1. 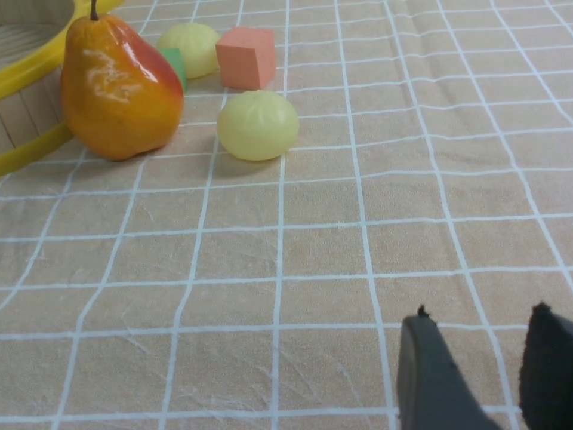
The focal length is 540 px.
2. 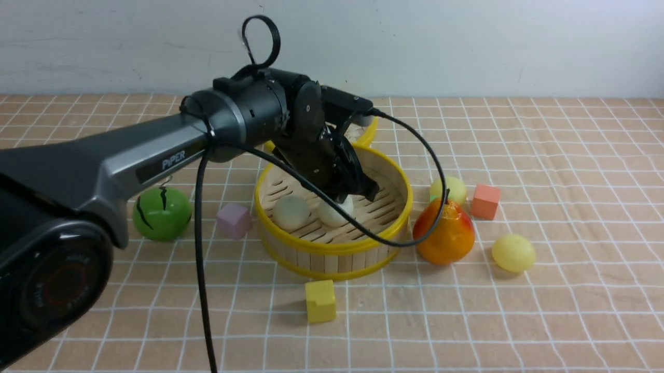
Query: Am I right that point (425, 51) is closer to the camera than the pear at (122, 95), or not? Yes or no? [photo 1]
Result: No.
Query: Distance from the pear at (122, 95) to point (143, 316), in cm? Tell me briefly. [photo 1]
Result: Somewhere around 14.8 cm.
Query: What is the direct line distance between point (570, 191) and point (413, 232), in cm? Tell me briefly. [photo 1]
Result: approx 9.9 cm
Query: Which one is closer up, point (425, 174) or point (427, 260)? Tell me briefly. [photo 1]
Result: Closer: point (427, 260)
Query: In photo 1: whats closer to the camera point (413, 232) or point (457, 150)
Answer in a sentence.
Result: It looks like point (413, 232) is nearer.
